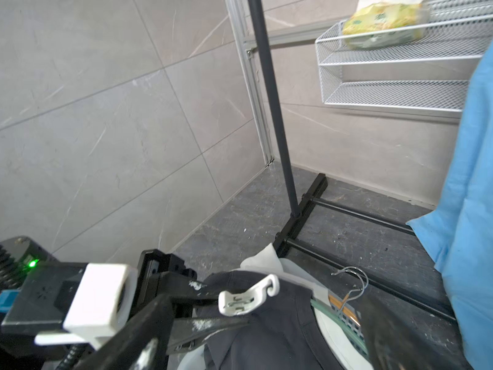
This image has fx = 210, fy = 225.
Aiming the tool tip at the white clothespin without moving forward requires 2.7 centimetres to the left and 6.2 centimetres down.
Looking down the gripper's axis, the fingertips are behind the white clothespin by 4.2 centimetres.
